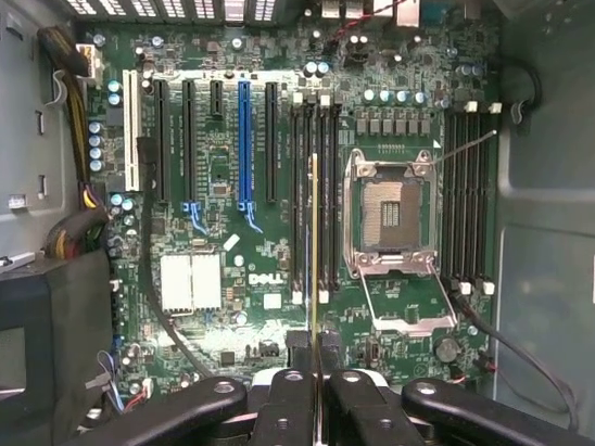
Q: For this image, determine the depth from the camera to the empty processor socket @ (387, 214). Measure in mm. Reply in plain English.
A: The z-distance from the camera to the empty processor socket @ (387, 214) is 343 millimetres.
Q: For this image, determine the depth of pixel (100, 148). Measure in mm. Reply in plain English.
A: The z-distance from the camera to pixel (100, 148) is 308 millimetres.
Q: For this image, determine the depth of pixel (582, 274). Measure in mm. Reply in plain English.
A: The z-distance from the camera to pixel (582, 274) is 272 millimetres.
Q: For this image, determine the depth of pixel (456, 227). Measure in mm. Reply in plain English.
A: The z-distance from the camera to pixel (456, 227) is 350 millimetres.
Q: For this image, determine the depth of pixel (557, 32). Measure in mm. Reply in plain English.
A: The z-distance from the camera to pixel (557, 32) is 287 millimetres.
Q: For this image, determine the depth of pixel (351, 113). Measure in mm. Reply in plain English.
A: The z-distance from the camera to pixel (351, 113) is 334 millimetres.
